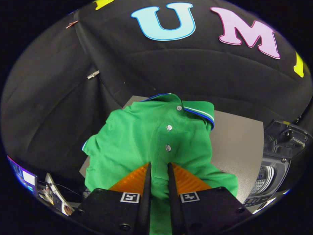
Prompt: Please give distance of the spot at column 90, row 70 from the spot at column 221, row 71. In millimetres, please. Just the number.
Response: 989

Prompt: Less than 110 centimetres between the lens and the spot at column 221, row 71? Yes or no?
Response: yes

